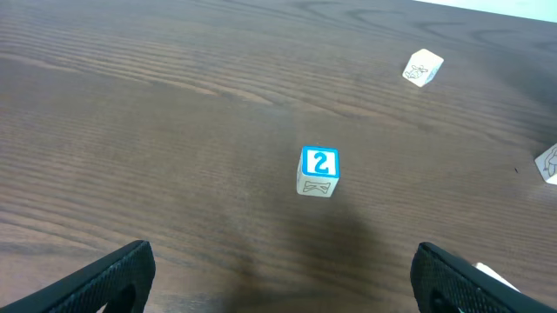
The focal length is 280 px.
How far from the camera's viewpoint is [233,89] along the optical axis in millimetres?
317

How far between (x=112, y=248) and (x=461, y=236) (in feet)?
0.896

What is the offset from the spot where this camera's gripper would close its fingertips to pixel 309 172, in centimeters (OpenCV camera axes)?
(2.3, -2.2, 12.4)

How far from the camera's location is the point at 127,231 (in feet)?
0.689

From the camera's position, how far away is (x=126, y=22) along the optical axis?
1.256ft

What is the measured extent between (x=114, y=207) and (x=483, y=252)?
0.297 m

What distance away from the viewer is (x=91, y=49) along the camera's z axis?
1.110 ft

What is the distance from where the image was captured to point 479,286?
65 millimetres

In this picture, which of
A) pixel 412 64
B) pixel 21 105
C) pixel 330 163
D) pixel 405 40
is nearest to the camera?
pixel 330 163

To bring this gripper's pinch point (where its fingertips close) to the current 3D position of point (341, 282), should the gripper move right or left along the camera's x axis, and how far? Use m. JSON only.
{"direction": "right", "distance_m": 0.045}

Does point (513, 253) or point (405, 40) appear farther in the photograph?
point (405, 40)

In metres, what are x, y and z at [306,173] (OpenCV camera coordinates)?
(0.020, 0.013, 0.220)

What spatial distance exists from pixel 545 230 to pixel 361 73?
0.794 feet

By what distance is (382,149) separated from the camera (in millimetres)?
283

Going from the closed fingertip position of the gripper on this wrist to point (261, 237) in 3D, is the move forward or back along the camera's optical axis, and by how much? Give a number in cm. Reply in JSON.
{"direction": "forward", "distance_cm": 12.1}

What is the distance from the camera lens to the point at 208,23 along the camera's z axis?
399 mm

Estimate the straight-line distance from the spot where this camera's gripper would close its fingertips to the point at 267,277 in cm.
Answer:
11.7

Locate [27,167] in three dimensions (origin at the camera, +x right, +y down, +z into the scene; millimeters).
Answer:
(-212, 9, 234)

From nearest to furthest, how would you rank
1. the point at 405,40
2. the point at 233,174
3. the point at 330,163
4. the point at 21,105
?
1. the point at 330,163
2. the point at 233,174
3. the point at 21,105
4. the point at 405,40

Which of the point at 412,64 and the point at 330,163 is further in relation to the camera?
the point at 412,64

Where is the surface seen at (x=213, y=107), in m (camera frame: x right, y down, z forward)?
(-0.071, -0.052, 0.298)

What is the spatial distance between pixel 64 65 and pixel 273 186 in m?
0.280

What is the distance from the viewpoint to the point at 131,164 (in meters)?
0.245

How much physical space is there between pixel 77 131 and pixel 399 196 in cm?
30.2

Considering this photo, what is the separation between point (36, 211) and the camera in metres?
0.213

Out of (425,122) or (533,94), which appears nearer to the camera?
(425,122)

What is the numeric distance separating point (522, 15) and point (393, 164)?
0.501 m
